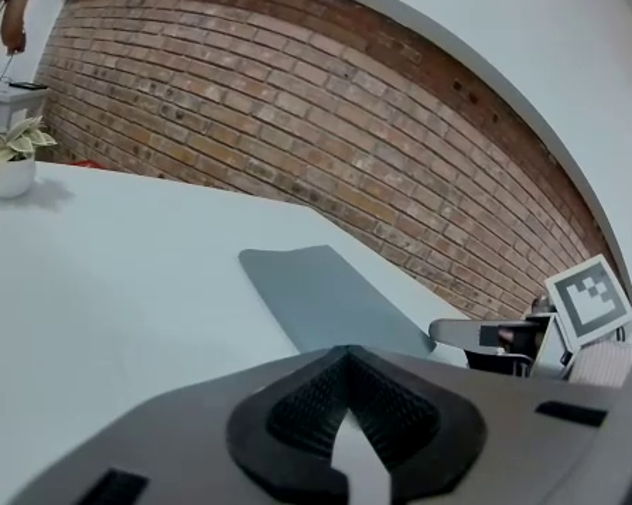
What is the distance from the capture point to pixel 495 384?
0.056 m

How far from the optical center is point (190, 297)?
0.176m

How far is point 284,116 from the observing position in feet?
1.960

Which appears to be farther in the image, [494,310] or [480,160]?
[494,310]

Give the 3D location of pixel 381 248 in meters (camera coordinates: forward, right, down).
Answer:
(0.734, 0.231, -0.013)

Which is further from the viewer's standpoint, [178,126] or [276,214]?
[178,126]

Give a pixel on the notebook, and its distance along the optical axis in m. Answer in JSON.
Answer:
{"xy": [325, 294], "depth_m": 0.261}

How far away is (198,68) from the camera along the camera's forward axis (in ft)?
1.786

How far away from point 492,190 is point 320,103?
700 mm

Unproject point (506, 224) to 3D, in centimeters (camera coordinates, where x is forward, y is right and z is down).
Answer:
(66.3, 77.1, -10.3)

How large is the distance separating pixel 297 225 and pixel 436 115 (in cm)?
58.9

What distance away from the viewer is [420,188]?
648 millimetres

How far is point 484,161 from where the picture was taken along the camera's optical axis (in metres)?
0.589

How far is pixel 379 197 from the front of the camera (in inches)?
26.38

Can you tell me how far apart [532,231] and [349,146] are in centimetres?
88.3

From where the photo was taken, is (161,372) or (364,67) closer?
(161,372)

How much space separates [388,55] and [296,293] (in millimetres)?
761

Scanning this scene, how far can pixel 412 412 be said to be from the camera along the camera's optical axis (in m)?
0.063
